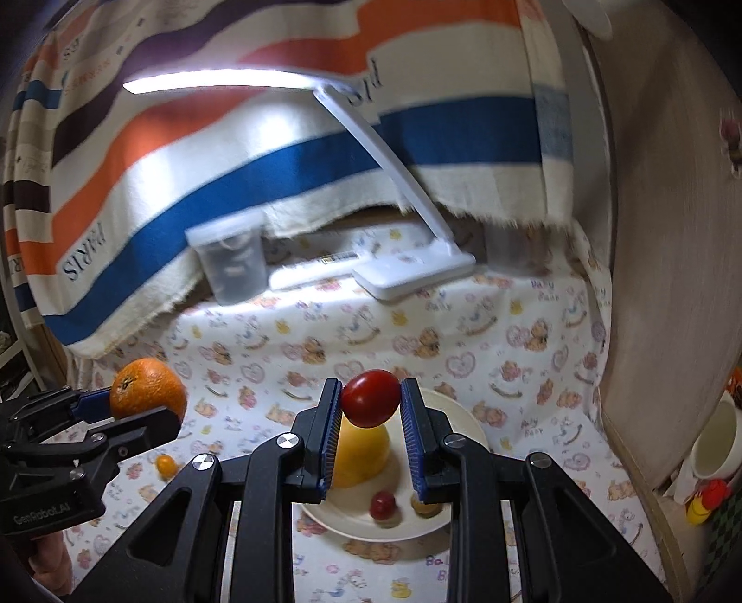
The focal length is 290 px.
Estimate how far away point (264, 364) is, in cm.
34.3
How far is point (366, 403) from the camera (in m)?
0.11
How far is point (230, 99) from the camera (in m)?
0.25
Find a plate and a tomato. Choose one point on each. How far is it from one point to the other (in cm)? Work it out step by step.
Plate: pixel (459, 418), depth ≈ 28.3 cm
Tomato: pixel (371, 398), depth ≈ 11.2 cm
Gap across the image ≈ 12.4 cm
Depth gap = 28.3 − 11.2 = 17.1 cm
Straight-line distance = √(gap across the image² + depth gap²) = √(12.4² + 17.1²) = 21.1 cm
